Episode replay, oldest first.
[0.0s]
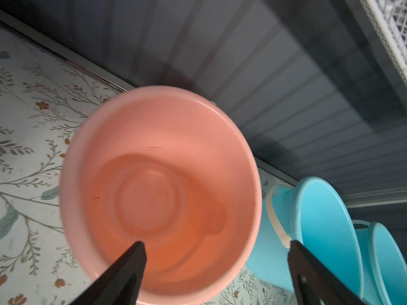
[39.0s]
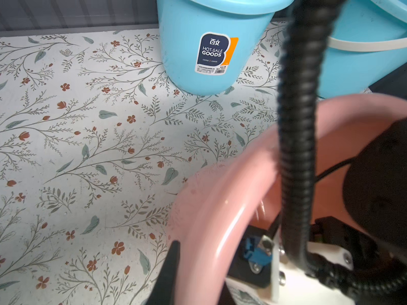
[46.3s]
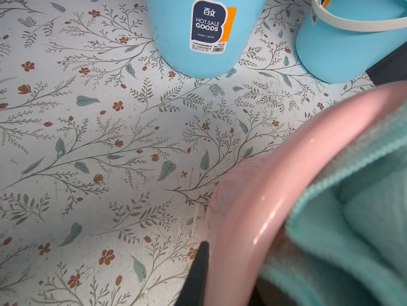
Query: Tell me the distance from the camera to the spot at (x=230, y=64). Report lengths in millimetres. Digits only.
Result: 300
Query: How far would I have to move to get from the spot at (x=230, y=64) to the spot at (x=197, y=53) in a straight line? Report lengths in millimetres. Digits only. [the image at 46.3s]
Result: 72
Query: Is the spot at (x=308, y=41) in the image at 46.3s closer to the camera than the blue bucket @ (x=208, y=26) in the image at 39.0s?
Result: no
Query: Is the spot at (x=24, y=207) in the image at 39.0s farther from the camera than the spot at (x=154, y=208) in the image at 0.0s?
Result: no
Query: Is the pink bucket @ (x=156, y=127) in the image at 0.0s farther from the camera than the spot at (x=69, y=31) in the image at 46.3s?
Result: no
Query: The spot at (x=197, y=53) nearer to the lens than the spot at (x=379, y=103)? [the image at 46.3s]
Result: no
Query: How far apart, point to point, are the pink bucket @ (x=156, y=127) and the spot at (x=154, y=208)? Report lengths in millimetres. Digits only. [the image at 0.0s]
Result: 151
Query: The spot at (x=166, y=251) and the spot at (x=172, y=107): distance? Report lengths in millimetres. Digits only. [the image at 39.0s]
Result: 234
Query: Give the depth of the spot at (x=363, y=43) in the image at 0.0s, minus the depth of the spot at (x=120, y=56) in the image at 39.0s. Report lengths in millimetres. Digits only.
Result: -128
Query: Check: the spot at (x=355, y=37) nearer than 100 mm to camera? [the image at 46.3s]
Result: no
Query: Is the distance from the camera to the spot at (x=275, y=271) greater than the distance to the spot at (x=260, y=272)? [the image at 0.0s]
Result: no
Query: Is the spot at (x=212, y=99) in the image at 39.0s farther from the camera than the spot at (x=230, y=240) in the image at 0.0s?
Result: yes
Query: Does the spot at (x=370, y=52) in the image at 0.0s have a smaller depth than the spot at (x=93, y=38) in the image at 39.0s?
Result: yes
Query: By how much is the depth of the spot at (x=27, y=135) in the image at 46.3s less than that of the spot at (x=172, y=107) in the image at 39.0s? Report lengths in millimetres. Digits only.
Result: 85
